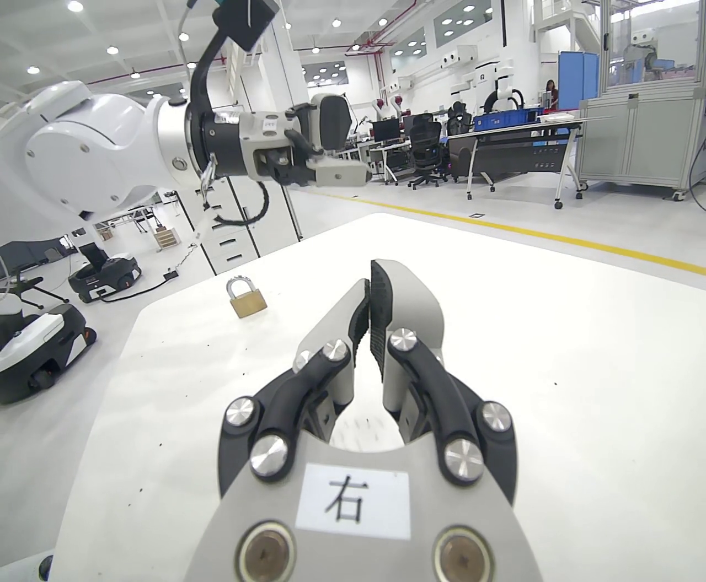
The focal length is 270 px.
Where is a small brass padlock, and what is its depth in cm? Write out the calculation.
Location: (246, 303)
Opposite edges: (230, 302), (256, 289)
Span in pixels = √((256 - 230)² + (302 - 289)²) = 29 px
True span ≈ 4.4 cm
Depth = focal length · true span / span in pixels = 270 · 4.4 / 29 = 41.0 cm
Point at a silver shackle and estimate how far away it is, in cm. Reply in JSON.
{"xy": [241, 278], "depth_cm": 39.9}
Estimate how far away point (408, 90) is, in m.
5.86
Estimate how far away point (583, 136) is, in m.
2.39
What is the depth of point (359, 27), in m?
5.38
